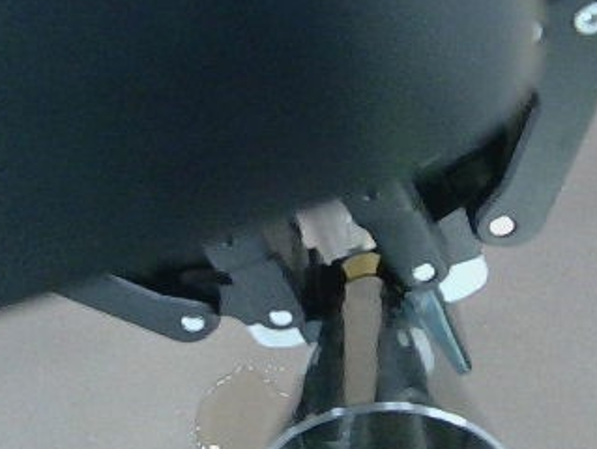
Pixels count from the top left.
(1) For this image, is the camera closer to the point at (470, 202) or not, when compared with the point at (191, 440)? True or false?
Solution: true
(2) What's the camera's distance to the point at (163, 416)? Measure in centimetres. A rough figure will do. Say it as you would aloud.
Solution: thirty-seven centimetres
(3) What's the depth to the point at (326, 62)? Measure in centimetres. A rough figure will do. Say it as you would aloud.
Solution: nine centimetres
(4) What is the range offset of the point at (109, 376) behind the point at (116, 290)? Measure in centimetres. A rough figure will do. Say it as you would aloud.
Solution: twenty centimetres
